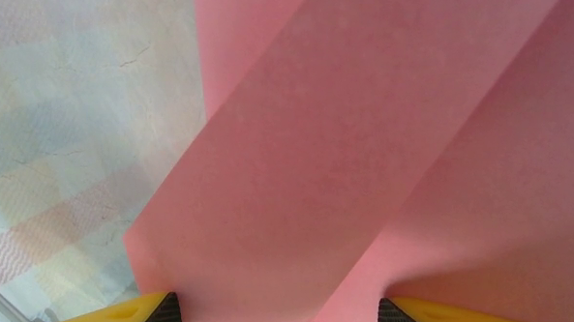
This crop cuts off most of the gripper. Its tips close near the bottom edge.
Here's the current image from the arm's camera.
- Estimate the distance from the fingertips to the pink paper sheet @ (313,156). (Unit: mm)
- About 45 mm
